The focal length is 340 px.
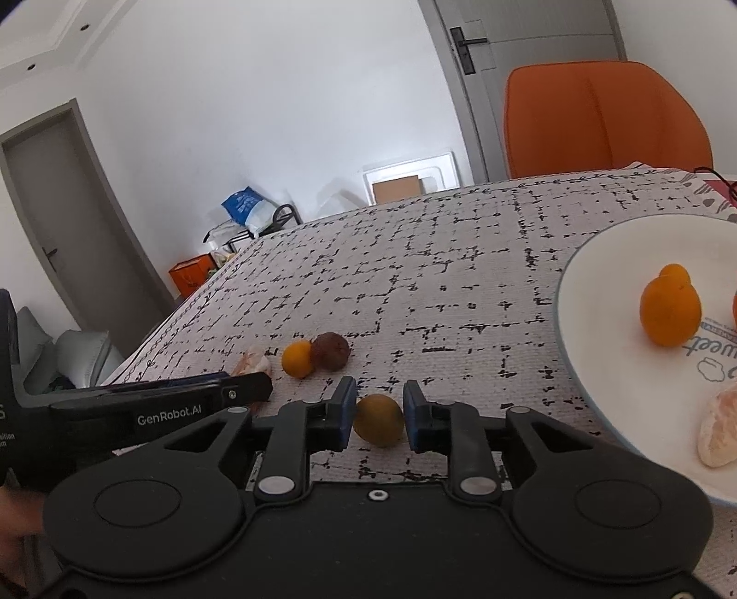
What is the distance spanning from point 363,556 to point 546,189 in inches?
15.54

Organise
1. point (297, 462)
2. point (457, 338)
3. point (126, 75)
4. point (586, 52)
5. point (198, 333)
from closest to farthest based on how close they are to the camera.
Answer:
point (297, 462)
point (457, 338)
point (198, 333)
point (586, 52)
point (126, 75)

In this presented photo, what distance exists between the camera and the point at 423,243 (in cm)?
32.2

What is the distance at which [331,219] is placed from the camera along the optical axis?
489mm

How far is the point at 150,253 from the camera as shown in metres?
2.235

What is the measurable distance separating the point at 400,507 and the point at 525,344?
15.3 centimetres

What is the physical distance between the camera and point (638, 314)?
0.154m

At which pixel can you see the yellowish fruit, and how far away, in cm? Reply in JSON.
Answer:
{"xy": [378, 419], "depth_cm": 13.3}

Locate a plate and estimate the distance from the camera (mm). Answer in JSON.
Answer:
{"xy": [599, 368], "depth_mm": 122}

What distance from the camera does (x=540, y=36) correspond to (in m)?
1.009

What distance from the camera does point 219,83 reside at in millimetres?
1472

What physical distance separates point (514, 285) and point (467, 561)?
211 millimetres

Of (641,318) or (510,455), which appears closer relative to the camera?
(510,455)

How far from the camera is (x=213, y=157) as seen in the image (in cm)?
177.8

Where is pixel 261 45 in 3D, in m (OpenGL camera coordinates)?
(-0.596, 1.320, -1.307)

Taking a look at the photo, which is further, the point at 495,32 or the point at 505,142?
the point at 495,32

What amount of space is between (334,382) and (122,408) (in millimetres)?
129

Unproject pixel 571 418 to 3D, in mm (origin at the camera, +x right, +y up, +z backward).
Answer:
(89, -53, -135)

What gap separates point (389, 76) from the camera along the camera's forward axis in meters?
1.320
